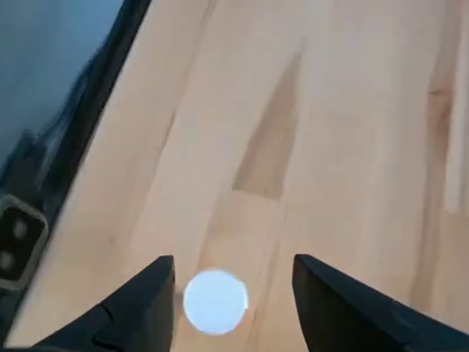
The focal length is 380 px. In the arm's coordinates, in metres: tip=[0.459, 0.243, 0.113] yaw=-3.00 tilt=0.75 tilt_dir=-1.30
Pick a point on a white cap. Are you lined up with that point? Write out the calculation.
White cap: pixel (214, 300)
Spot straight below the gripper: (245, 311)
Gap right in the picture: about -0.017 m
Gap up in the picture: about 0.007 m
Picture right, in the arm's axes = (cos(yaw), sin(yaw)) = (cos(-3.00), sin(-3.00)) = (-0.990, -0.141)
Picture up, in the arm's axes = (-sin(yaw), cos(yaw)) = (0.141, -0.990)
Move = gap right * picture right + gap up * picture up = -0.017 * (-0.990, -0.141) + 0.007 * (0.141, -0.990) = (0.018, -0.005) m
New position = tip + move = (0.459, 0.243) + (0.018, -0.005) = (0.477, 0.238) m
Length of the move = sqrt(0.018^2 + (-0.005)^2) = 0.019 m
Lined up (within 0.02 m)? 0.019 < 0.02, so yes
